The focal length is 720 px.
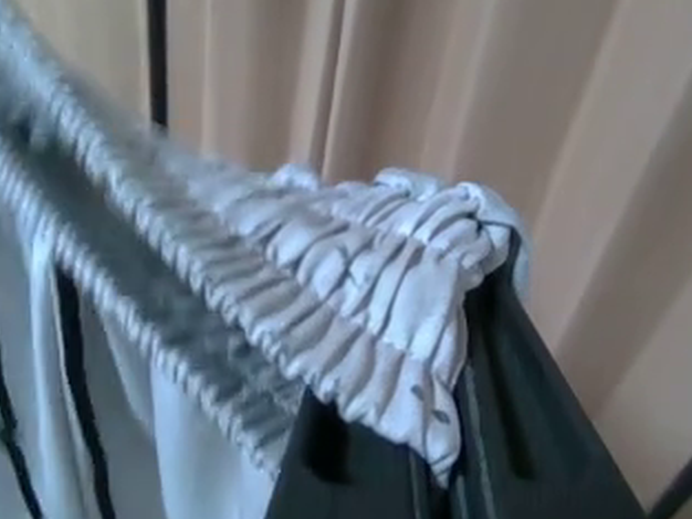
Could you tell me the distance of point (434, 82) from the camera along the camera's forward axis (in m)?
0.796

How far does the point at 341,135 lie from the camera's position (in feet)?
2.989

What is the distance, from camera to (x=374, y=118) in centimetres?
86.0

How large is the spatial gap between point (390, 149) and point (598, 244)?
0.869 feet

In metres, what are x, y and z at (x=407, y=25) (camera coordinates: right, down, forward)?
(0.066, -0.244, 0.765)

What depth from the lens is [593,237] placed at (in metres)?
0.783

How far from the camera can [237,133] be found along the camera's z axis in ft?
3.199

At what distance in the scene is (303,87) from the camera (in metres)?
0.915

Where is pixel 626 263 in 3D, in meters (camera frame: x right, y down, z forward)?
(0.305, 0.006, 0.774)

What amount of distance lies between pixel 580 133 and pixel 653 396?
344 mm

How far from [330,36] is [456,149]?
0.200m

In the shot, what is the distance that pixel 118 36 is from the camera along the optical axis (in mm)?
1061

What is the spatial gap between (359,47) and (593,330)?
42.9 centimetres

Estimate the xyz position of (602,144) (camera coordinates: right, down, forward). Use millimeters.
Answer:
(256, -113, 716)

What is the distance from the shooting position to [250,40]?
2.895 feet

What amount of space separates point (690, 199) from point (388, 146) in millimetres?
343

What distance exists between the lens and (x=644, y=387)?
0.850 meters

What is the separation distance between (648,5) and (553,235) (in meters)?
0.271
